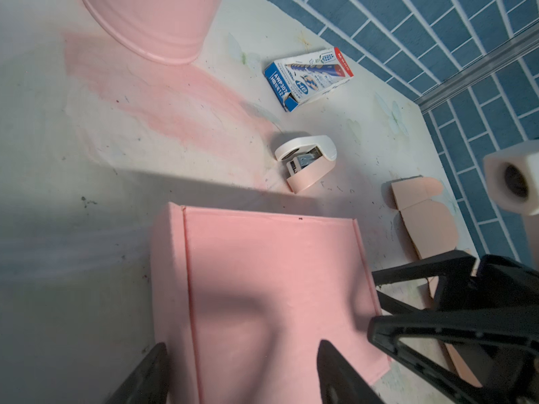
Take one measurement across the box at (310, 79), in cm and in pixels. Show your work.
True size ~ 5.4 cm
Edges: (300, 56), (319, 98)
Apparent size = sqrt((319 - 300)**2 + (98 - 56)**2) = 46 px
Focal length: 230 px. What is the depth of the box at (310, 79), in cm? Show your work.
Depth = focal length * true size / apparent size = 230 * 5.4 / 46 = 27.0 cm
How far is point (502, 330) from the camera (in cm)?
10.5
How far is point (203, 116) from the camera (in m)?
0.18
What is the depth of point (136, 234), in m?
0.13
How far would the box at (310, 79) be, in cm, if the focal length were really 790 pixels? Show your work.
Depth = focal length * true size / apparent size = 790 * 5.4 / 46 = 92.7 cm
